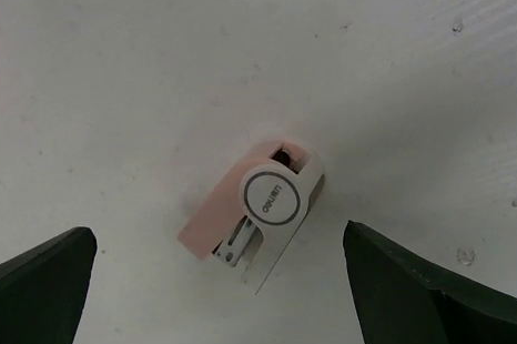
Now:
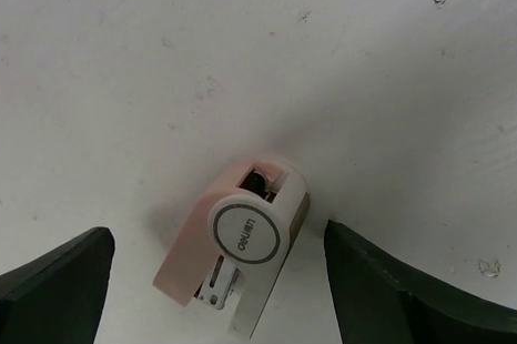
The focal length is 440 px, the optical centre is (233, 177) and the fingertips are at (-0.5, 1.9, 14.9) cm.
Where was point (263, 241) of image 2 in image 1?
[285, 205]
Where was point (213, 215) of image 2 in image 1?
[246, 180]
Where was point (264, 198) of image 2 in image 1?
[291, 170]
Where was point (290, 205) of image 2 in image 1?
[310, 180]
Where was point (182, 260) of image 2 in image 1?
[206, 220]
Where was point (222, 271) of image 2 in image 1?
[242, 231]
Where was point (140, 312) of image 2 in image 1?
[154, 268]
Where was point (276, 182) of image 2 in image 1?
[299, 162]
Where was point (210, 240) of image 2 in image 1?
[238, 201]
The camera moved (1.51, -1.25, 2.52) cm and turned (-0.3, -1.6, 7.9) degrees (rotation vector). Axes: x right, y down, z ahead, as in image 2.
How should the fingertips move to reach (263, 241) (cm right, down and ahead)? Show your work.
Match in image 1: (285, 205)
Lens distortion: small
Corrected for the turn = (285, 205) rotated by (0.3, 1.6, -7.9) degrees = (301, 195)
Parallax in y = 195 - 241 = -46 px
Pixels from centre = 195 - 177 = 18 px
Depth = (focal length × move down - pixels from centre × move ahead) / parallax = (440 × (-1.25) - 18 × 2.52) / (-46) = (-550 - 45.36) / (-46) = -595.36 / (-46) = 12.9 cm
Right of the camera = (x - centre x) × depth / focal length = (263 - 233) × 12.9 / 440 = 0.9 cm
Down from the camera = (y - centre y) × depth / focal length = (241 - 177) × 12.9 / 440 = 1.9 cm
Offset = (right, down, depth) - fingertips = (0.9, 1.9, 12.9) - (-0.5, 1.9, 14.9) = (1.4, 0.0, -2.0) cm
Between the fingers? maybe
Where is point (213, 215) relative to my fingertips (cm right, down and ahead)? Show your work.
Match in image 1: (246, 180)
Lens distortion: small
Corrected for the turn = (246, 180) rotated by (0.3, 1.6, -7.9) degrees = (258, 175)
Parallax in x = 258 - 213 = 45 px
Pixels from centre = 258 - 233 = 25 px
Depth = (focal length × move right - pixels from centre × move ahead) / parallax = (440 × 1.51 - 25 × 2.52) / 45 = (664.4 - 63) / 45 = 601.4 / 45 = 13.4 cm
Right of the camera = (x - centre x) × depth / focal length = (213 - 233) × 13.4 / 440 = -0.6 cm
Down from the camera = (y - centre y) × depth / focal length = (215 - 177) × 13.4 / 440 = 1.2 cm
Offset = (right, down, depth) - fingertips = (-0.6, 1.2, 13.4) - (-0.5, 1.9, 14.9) = (-0.1, -0.7, -1.5) cm
Between the fingers? maybe
